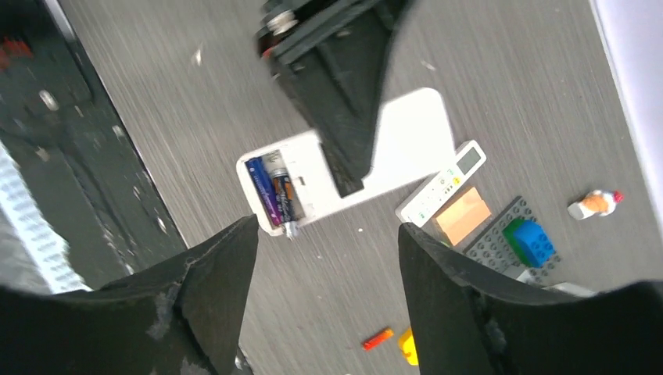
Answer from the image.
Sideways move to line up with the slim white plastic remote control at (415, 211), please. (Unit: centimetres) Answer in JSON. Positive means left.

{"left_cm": -10.8}

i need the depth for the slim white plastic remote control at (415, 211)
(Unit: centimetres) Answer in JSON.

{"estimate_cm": 43.3}

